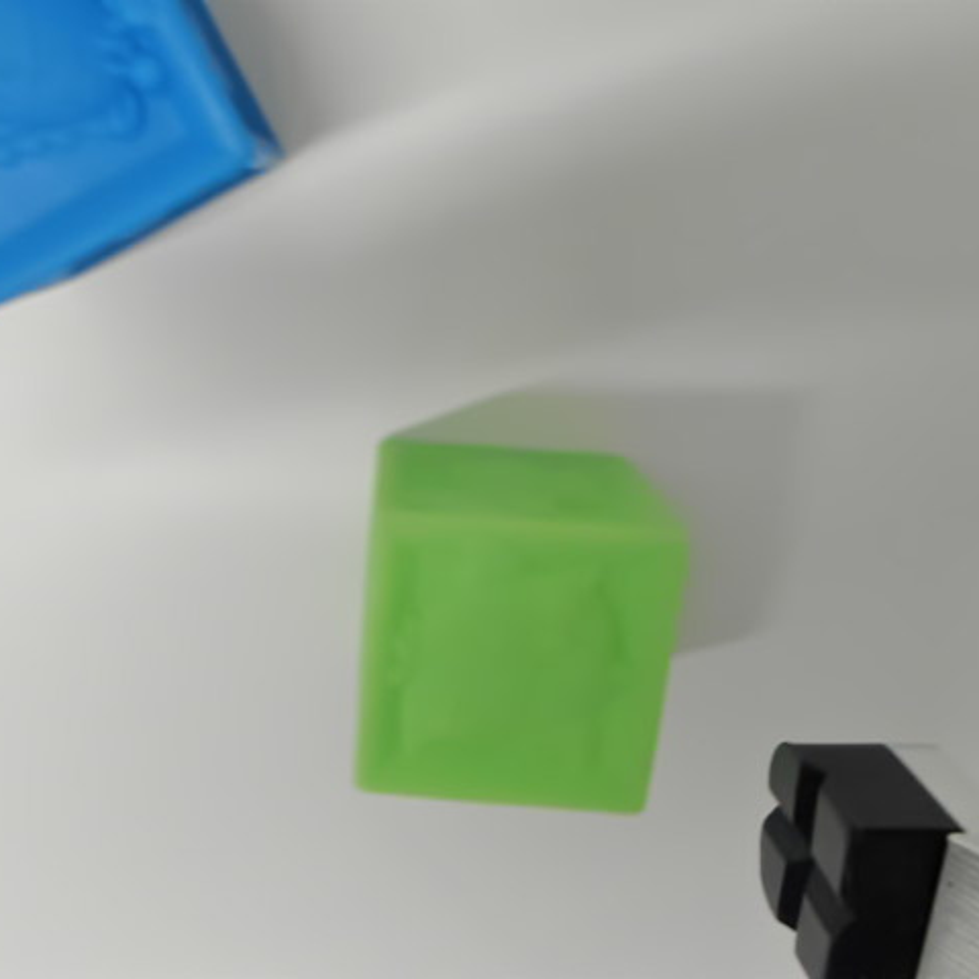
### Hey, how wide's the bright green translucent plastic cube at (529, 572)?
Just about 0.053 meters.

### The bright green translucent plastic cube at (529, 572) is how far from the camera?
That's 0.179 meters.

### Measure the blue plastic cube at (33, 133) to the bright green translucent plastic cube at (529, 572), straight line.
0.107 meters

